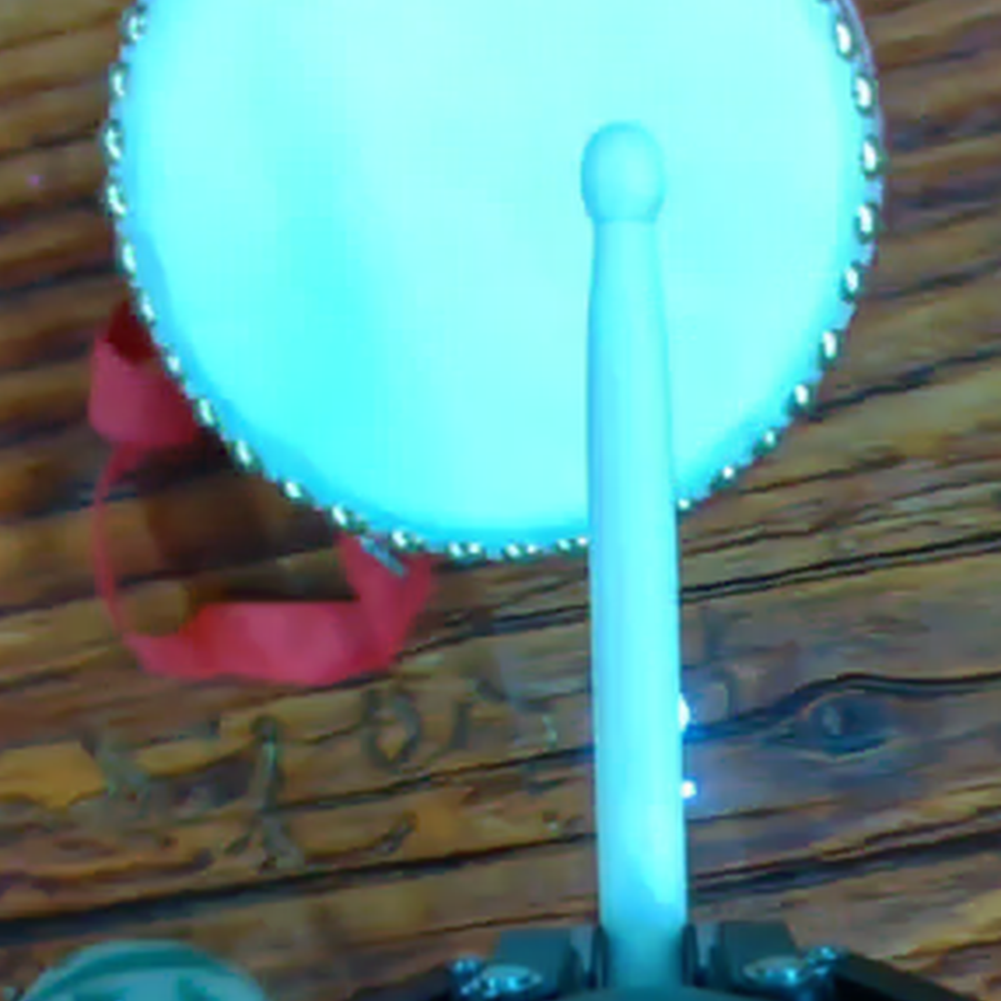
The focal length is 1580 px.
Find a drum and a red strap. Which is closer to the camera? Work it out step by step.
Drum: pixel (386, 54), depth ≈ 33.0 cm
Red strap: pixel (302, 645), depth ≈ 46.9 cm
Comparison: 33.0 < 46.9
Answer: drum
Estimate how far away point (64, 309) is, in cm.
45.5
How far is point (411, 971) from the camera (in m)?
0.507
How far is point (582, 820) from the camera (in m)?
0.497
